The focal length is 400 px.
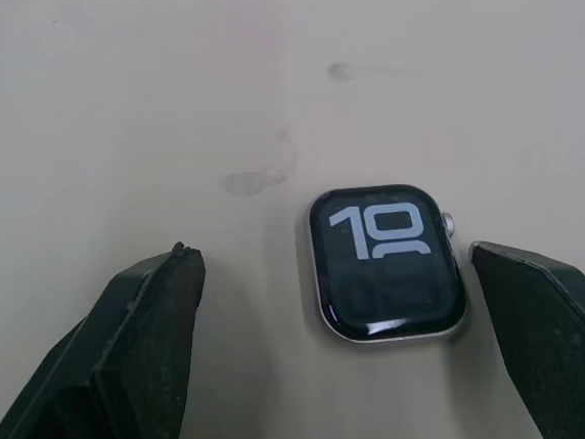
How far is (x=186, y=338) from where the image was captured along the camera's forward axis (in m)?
0.080

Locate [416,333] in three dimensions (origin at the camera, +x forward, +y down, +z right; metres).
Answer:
(0.089, 0.025, 0.028)

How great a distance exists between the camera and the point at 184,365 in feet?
0.257

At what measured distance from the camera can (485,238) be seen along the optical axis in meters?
0.105

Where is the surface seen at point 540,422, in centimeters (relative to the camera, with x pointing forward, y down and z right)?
(7.3, 3.7, 4.5)

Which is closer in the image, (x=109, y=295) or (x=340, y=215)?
(x=109, y=295)

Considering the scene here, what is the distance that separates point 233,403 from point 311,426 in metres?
0.018

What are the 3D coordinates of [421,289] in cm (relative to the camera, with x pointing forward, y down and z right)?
(9.2, 1.6, 3.0)

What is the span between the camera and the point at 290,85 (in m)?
0.129

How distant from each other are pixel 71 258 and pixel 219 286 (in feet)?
0.132

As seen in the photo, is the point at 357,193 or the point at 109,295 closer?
the point at 109,295

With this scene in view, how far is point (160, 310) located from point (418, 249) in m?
0.060

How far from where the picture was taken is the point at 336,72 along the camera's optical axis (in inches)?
5.20

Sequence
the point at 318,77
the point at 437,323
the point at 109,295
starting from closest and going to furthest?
1. the point at 109,295
2. the point at 437,323
3. the point at 318,77

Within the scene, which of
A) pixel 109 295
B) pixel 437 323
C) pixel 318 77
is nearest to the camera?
pixel 109 295

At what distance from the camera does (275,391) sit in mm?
91

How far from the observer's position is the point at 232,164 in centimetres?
11.7

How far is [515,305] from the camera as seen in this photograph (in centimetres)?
7.9

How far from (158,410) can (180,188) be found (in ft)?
0.208

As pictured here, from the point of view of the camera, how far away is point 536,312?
72mm

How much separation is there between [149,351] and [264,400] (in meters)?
0.035

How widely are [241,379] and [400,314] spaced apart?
3.9 centimetres
